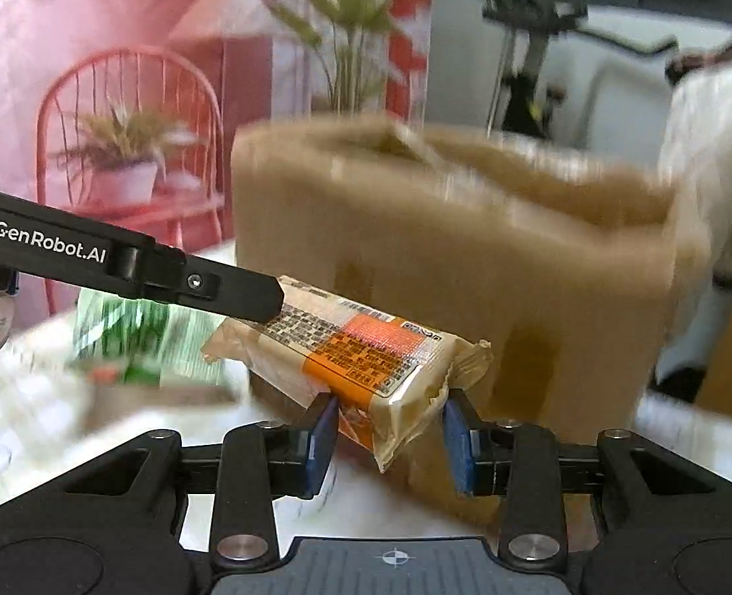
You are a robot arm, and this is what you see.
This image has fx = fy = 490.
Query: i need the depth for the green-and-white packet at x=139, y=340
I need it in m. Reply in plain English.
Result: Depth: 0.394m.
Query: i need the depth for point x=549, y=65
I need it in m. Reply in plain English.
Result: Depth: 1.418m.
Query: i need the depth for point x=251, y=194
I need it in m. Reply in plain English.
Result: Depth: 0.341m.
Query: i need the depth for the brown paper bag at x=465, y=254
I need it in m. Reply in plain English.
Result: Depth: 0.248m.
Query: i need the depth for point x=348, y=241
I need it in m. Reply in plain English.
Result: Depth: 0.296m.
